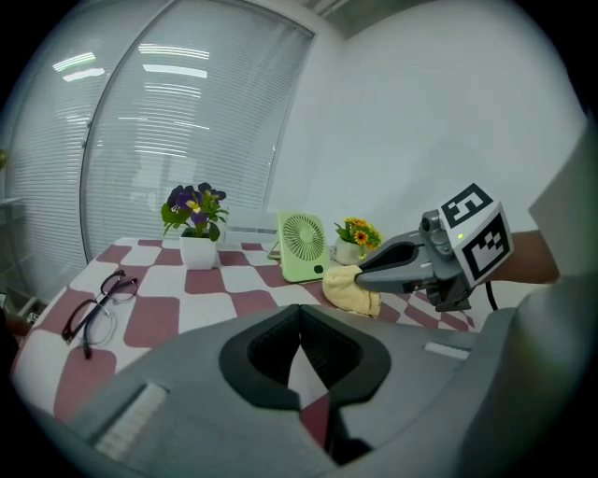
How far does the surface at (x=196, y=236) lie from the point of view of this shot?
It's roughly 21.3 cm from the lens.
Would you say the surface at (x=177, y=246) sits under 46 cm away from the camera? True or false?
True.
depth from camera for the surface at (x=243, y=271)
I'd say 27.1 cm.
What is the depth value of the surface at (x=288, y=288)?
Approximately 25.3 cm.
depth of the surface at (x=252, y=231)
The depth is 73.9 cm.
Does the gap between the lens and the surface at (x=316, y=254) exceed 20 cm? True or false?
True.
